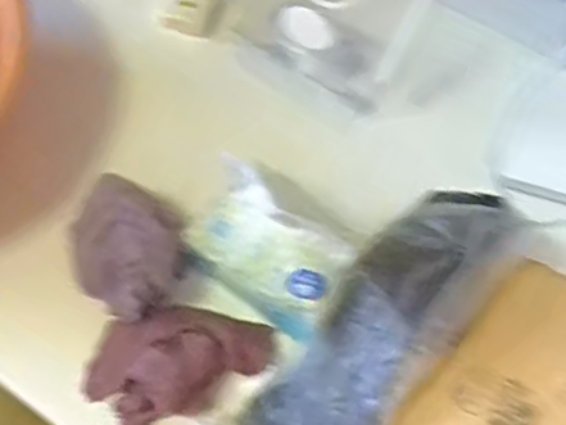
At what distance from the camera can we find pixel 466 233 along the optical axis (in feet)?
2.040

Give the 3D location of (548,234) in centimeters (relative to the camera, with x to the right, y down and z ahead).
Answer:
(23.3, 1.9, 74.2)

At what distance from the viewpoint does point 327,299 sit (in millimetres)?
616

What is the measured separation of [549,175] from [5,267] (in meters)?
0.489

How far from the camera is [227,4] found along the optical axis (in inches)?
30.02

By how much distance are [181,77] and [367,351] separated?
32.0 cm

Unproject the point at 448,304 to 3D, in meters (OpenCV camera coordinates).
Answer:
(0.119, 0.067, 0.605)

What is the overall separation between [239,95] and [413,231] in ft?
0.740

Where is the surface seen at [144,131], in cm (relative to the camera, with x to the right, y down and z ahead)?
(-13.0, -7.6, 75.7)

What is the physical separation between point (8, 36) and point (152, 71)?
0.576 ft

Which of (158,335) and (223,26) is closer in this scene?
(158,335)

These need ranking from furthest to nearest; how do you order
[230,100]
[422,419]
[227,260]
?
1. [230,100]
2. [227,260]
3. [422,419]

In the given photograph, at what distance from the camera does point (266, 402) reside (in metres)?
0.603

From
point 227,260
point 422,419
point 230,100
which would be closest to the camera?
point 422,419

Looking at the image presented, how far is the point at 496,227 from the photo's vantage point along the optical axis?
628mm

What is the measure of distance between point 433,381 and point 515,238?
0.129 m

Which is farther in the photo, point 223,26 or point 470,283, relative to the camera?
point 223,26

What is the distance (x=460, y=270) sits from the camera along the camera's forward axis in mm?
616

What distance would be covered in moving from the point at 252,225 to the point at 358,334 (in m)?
0.112

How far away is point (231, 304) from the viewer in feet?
2.178

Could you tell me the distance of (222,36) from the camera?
76.0 centimetres

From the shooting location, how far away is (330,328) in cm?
61.2

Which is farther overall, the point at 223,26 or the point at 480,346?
the point at 223,26
